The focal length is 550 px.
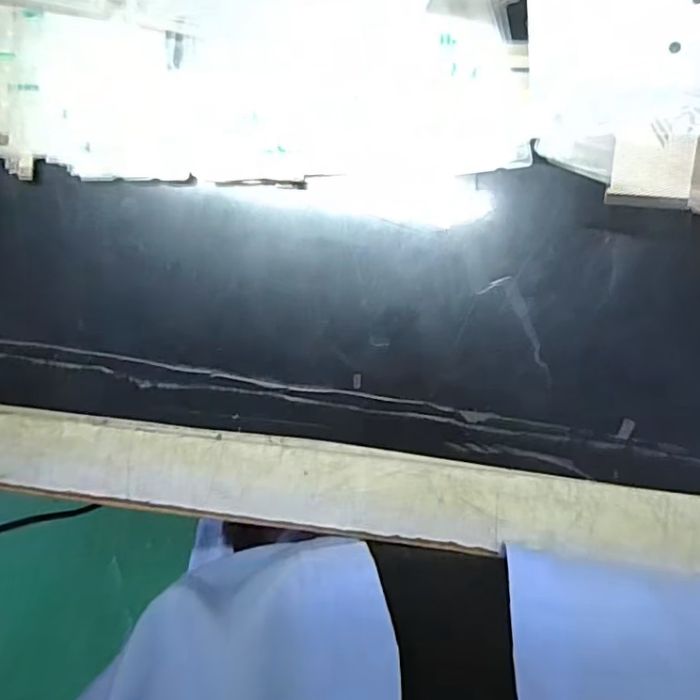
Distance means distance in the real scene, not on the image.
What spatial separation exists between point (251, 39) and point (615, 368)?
23.9 cm

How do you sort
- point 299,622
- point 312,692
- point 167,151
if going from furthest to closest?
point 167,151, point 299,622, point 312,692

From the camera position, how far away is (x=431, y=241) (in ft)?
0.867

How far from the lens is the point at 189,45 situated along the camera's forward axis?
0.840 feet

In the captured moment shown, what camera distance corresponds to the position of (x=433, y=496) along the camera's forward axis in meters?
0.280

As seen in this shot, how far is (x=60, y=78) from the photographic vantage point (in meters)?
0.260

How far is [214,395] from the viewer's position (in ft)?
0.909

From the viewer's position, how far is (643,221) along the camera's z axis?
25.9cm

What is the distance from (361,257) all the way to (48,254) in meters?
0.153

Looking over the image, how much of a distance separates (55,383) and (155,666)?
0.129 metres

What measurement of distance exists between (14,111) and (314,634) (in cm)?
27.0

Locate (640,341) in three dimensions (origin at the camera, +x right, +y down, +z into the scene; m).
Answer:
(0.142, -0.006, 0.267)

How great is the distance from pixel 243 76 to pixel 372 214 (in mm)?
93

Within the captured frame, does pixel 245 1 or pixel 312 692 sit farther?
pixel 245 1

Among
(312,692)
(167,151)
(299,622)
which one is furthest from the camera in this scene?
(167,151)

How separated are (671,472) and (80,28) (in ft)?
1.183

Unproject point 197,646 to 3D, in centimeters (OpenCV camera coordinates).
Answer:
(-5.7, 10.8, 23.8)

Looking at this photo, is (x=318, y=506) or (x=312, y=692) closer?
(x=312, y=692)

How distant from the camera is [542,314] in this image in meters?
0.268

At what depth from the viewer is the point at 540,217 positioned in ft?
0.855

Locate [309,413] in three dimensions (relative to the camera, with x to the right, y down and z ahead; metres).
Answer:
(-0.019, 0.027, 0.277)

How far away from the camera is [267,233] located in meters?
0.268
